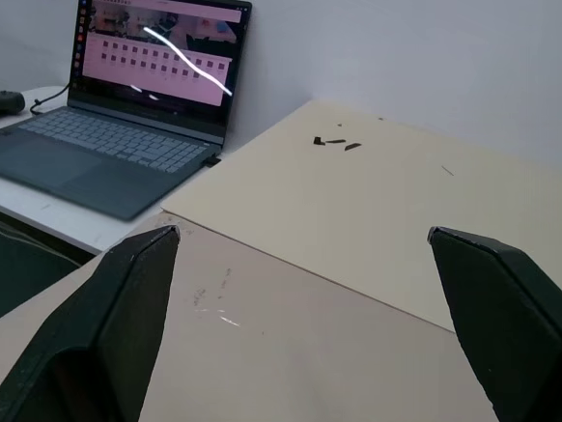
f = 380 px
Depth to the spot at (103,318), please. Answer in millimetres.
61

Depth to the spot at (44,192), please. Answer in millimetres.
439

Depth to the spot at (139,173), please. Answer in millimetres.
502

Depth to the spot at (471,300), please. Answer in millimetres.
85

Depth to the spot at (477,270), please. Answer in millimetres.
82

